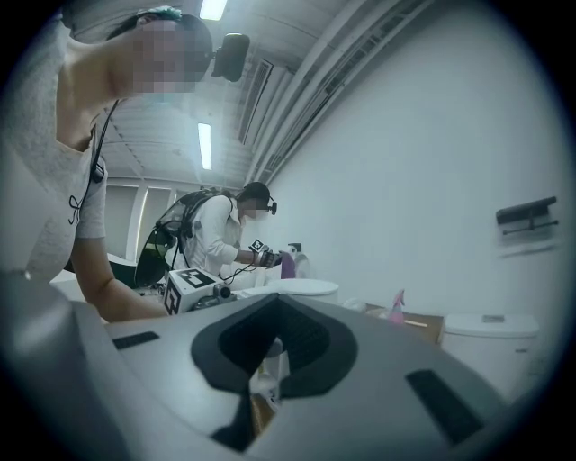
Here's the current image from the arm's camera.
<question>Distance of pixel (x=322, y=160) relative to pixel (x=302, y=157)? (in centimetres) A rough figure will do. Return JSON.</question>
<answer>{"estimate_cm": 45}</answer>
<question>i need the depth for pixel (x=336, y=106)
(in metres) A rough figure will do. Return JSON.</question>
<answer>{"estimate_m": 1.10}</answer>
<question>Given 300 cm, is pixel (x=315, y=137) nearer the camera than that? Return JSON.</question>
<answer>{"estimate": true}</answer>
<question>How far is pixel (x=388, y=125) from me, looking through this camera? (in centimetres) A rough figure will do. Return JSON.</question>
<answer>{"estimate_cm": 65}</answer>
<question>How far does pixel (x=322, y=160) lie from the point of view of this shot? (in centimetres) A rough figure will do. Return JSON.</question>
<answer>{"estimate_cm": 131}</answer>
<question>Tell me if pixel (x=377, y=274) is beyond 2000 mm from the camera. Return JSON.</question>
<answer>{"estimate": false}</answer>
